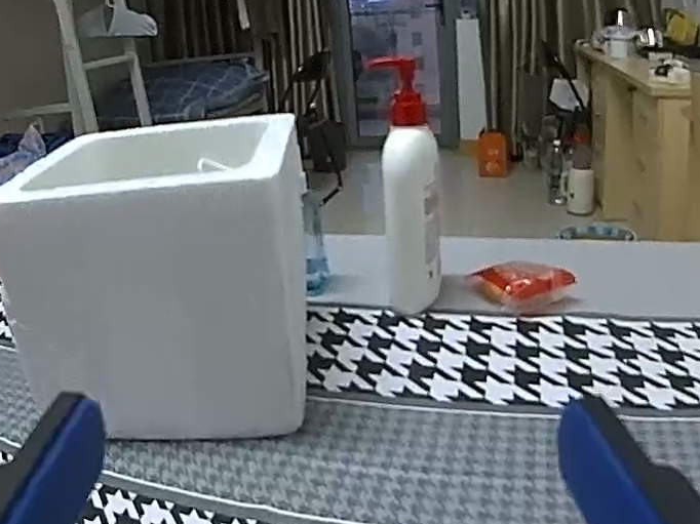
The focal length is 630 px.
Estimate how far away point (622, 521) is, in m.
0.084
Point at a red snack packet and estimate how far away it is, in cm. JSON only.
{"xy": [525, 287], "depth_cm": 47.5}
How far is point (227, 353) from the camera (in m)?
0.335
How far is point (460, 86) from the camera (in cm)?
396.0
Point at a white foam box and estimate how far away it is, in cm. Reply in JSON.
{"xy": [149, 254], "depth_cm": 31.5}
